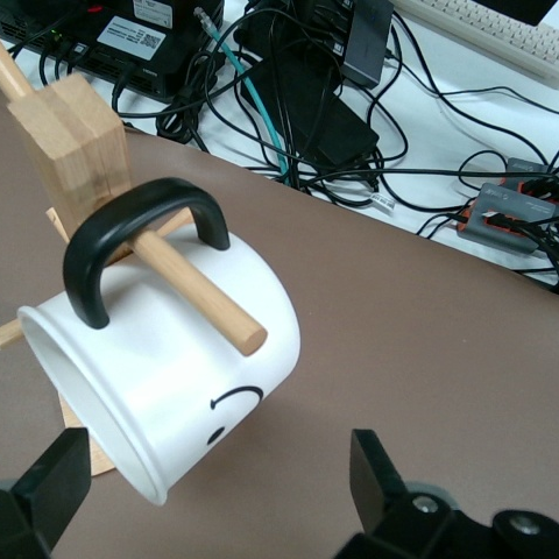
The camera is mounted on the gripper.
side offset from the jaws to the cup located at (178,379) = 1.4 centimeters left.
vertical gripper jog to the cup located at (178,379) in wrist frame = 3.0 centimeters up.
